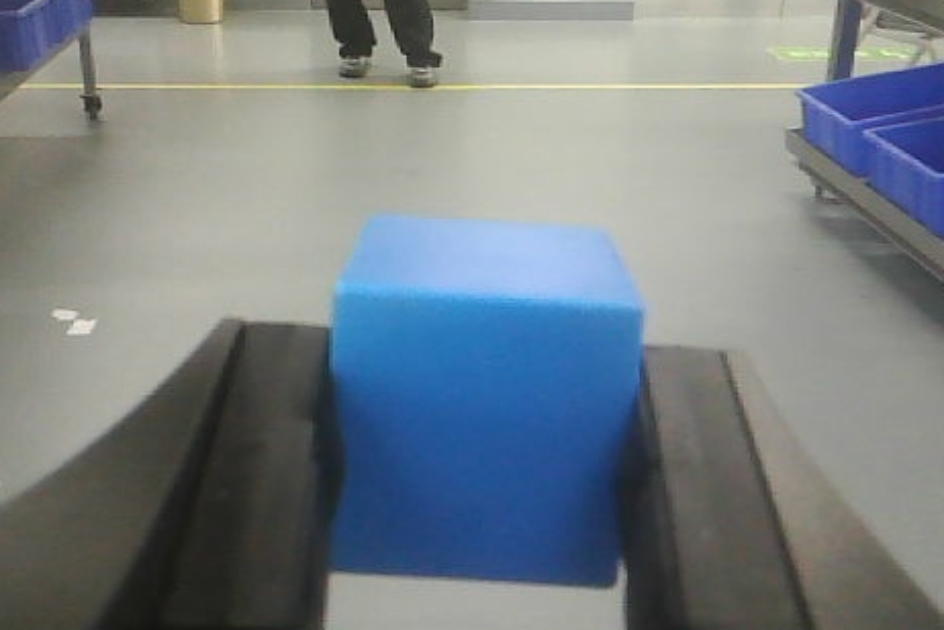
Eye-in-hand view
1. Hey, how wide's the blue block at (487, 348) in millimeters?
31 mm.
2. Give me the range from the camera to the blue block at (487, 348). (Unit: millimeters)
102 mm.
